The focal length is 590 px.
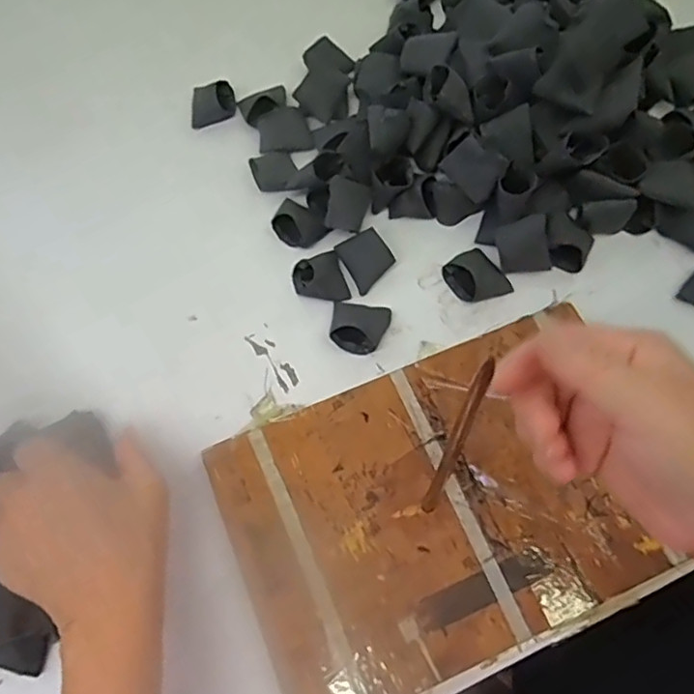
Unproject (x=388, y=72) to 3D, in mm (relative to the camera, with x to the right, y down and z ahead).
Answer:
(32, -216, 465)

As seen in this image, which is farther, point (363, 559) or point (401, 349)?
point (401, 349)

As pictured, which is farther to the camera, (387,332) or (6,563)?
(387,332)

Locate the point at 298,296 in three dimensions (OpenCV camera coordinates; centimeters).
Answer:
(-3.6, -3.7, 43.5)

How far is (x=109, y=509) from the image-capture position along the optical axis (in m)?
0.309

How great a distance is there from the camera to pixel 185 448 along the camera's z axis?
0.390 metres

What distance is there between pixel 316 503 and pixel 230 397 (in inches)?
3.76

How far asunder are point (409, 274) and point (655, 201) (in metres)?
0.183

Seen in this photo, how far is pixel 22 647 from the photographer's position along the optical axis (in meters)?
0.340

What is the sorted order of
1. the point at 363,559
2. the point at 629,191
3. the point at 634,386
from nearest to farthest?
the point at 634,386 → the point at 363,559 → the point at 629,191

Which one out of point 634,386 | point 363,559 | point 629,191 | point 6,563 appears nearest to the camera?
point 634,386

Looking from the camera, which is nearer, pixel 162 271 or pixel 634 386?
pixel 634 386

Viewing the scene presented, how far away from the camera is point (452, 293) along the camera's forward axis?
1.424 feet

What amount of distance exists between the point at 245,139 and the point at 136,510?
309 millimetres

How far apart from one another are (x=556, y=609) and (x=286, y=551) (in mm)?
161

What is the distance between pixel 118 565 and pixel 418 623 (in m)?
0.169

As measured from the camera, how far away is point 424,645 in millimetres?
336

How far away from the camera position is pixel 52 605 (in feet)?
0.970

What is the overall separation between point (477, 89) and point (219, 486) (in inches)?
13.21

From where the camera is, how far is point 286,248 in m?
0.448

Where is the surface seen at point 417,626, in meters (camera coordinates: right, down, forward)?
(0.040, 0.161, 0.340)

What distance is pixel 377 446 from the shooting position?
14.96 inches

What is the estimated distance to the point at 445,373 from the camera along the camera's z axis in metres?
0.399
